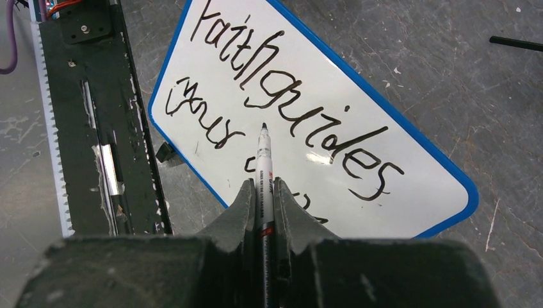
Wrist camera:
Operator: need distance the spot at pixel 319,159 to the spot at pixel 171,218
A: 12.0 cm
B: 21.5 cm
C: 38.6 cm
D: 69.3 cm
Robot: B: 21.5 cm
Operator: Could you estimate how far the spot at pixel 444,92 is from the camera?
A: 18.6 cm
B: 9.2 cm
C: 37.5 cm
Robot: C: 37.5 cm
Operator: The spot at pixel 483,63: more than 20 cm from the lens or not?
A: No
B: Yes
Robot: B: Yes
